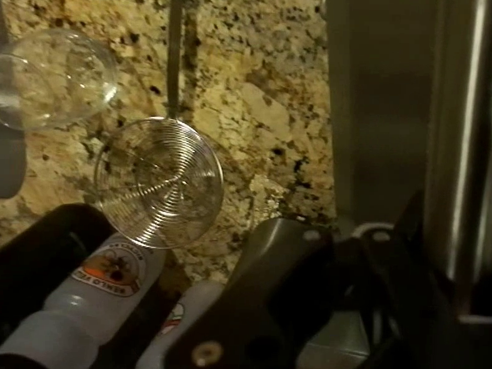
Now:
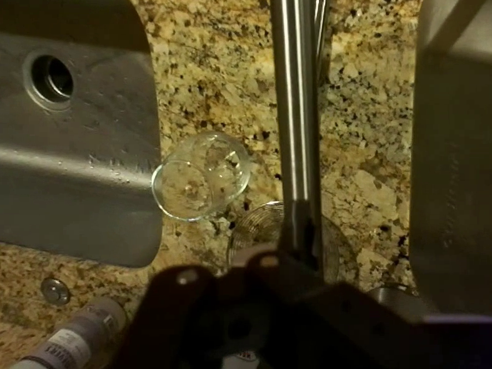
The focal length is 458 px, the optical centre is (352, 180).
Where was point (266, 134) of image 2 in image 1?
[134, 37]
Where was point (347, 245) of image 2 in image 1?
[238, 171]
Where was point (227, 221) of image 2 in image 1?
[100, 142]
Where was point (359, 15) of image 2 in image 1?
out of view
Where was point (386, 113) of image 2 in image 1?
[272, 14]
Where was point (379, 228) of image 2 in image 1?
[273, 151]
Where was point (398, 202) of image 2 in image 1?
[291, 122]
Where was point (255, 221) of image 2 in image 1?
[133, 143]
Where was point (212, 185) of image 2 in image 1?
[76, 98]
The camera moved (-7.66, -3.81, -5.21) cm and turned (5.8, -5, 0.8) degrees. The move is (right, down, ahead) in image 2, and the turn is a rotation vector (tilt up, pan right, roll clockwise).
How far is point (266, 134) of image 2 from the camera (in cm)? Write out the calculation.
Match in image 1: (134, 37)
Lens distortion: small
Without the rotation = (134, 37) rotated by (-5.8, 5, -0.8) degrees = (184, 93)
Parallax in x = 184 - 266 = -82 px
Pixels from centre = 184 - 352 = -168 px
Depth = (focal length · move right - pixels from centre · move ahead) / parallax = (458 · (-7.66) - (-168) · (-5.21)) / (-82) = (-3508.28 - 875.28) / (-82) = -4383.56 / (-82) = 53.5 cm
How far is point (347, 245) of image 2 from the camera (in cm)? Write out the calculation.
Match in image 1: (238, 171)
Lens distortion: small
Without the rotation = (238, 171) rotated by (-5.8, 5, -0.8) degrees = (280, 219)
Parallax in x = 280 - 347 = -67 px
Pixels from centre = 280 - 352 = -72 px
Depth = (focal length · move right - pixels from centre · move ahead) / parallax = (458 · (-7.66) - (-72) · (-5.21)) / (-67) = (-3508.28 - 375.12) / (-67) = -3883.4 / (-67) = 58.0 cm
